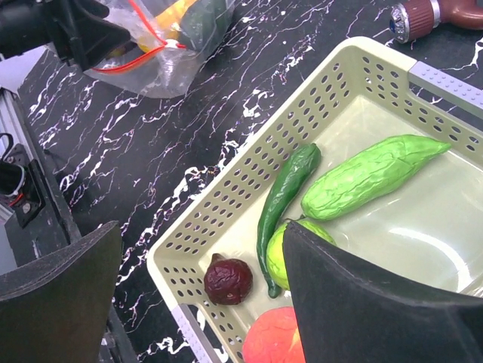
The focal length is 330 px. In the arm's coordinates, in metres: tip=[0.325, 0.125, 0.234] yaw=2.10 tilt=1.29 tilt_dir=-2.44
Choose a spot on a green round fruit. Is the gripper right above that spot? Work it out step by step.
Green round fruit: at (275, 245)
Going straight down, the gripper lands at: (312, 271)
Error right in the picture ~ -0.017 m
Error up in the picture ~ 0.019 m
Picture right, in the arm's axes = (cos(yaw), sin(yaw)) = (cos(2.10), sin(2.10)) = (-0.505, 0.863)
Picture up, in the arm's axes = (-sin(yaw), cos(yaw)) = (-0.863, -0.505)
Move = error right * picture right + error up * picture up = -0.017 * (-0.505, 0.863) + 0.019 * (-0.863, -0.505) = (-0.008, -0.024) m
Goal = tip + move = (0.325, 0.125) + (-0.008, -0.024) = (0.317, 0.101) m
Distance to move = sqrt((-0.008)**2 + (-0.024)**2) = 0.025 m
Lined up (within 0.02 m)? 0.025 >= 0.02, so no
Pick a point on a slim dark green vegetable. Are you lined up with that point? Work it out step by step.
Slim dark green vegetable: at (299, 166)
Going straight down, the gripper lands at: (312, 271)
Error right in the picture ~ 0.007 m, after correcting for the viewing angle (in raw pixels, the point is left of the landing spot)
Error up in the picture ~ 0.101 m
Picture right, in the arm's axes = (cos(yaw), sin(yaw)) = (cos(2.10), sin(2.10)) = (-0.505, 0.863)
Picture up, in the arm's axes = (-sin(yaw), cos(yaw)) = (-0.863, -0.505)
Move = error right * picture right + error up * picture up = 0.007 * (-0.505, 0.863) + 0.101 * (-0.863, -0.505) = (-0.091, -0.045) m
Goal = tip + move = (0.325, 0.125) + (-0.091, -0.045) = (0.234, 0.080) m
Distance to move = sqrt((-0.091)**2 + (-0.045)**2) = 0.102 m
Lined up (within 0.02 m)? 0.102 >= 0.02, so no
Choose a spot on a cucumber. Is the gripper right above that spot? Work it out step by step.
Cucumber: at (368, 177)
Going straight down, the gripper lands at: (312, 271)
Error right in the picture ~ 0.068 m
Error up in the picture ~ 0.071 m
Picture right, in the arm's axes = (cos(yaw), sin(yaw)) = (cos(2.10), sin(2.10)) = (-0.505, 0.863)
Picture up, in the arm's axes = (-sin(yaw), cos(yaw)) = (-0.863, -0.505)
Move = error right * picture right + error up * picture up = 0.068 * (-0.505, 0.863) + 0.071 * (-0.863, -0.505) = (-0.096, 0.023) m
Goal = tip + move = (0.325, 0.125) + (-0.096, 0.023) = (0.229, 0.148) m
Distance to move = sqrt((-0.096)**2 + 0.023**2) = 0.099 m
Lined up (within 0.02 m)? 0.099 >= 0.02, so no
